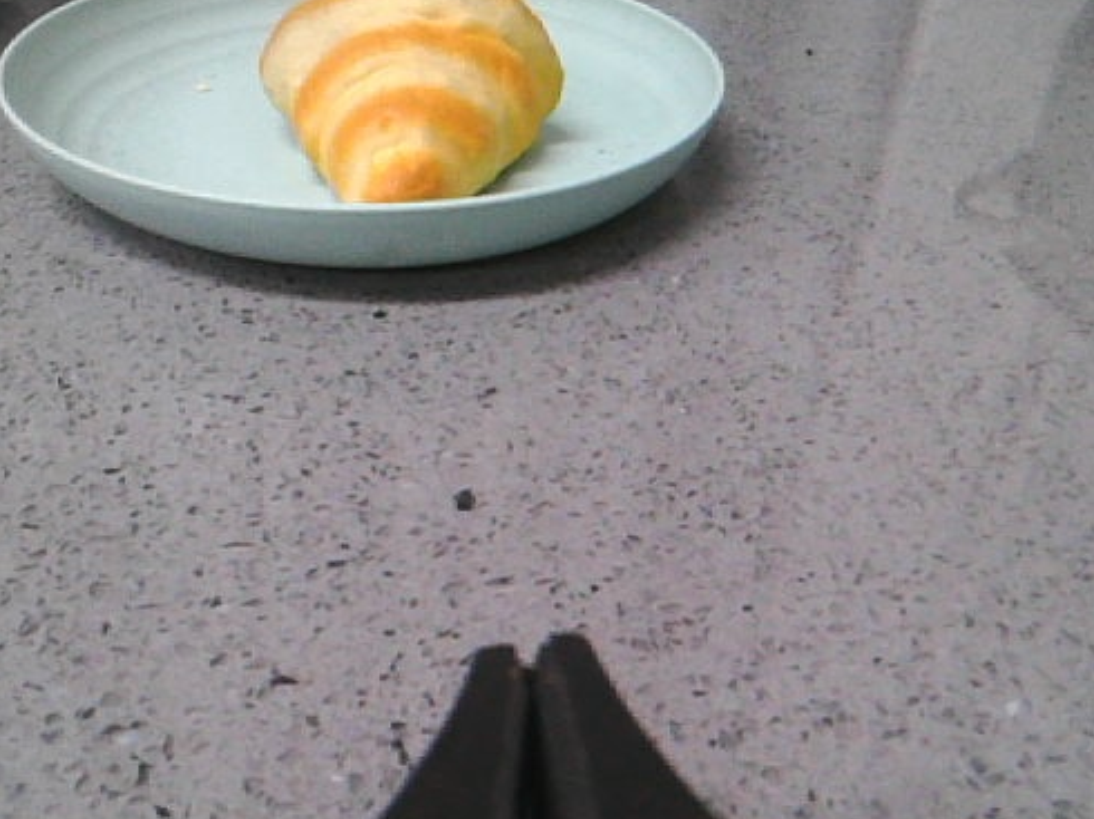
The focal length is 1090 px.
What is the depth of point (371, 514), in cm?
19.7
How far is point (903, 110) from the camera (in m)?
0.367
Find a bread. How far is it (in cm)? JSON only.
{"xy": [414, 70], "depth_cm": 27.6}
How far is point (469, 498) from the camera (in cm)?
20.2
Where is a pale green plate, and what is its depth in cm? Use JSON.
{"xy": [132, 90], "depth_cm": 33.1}
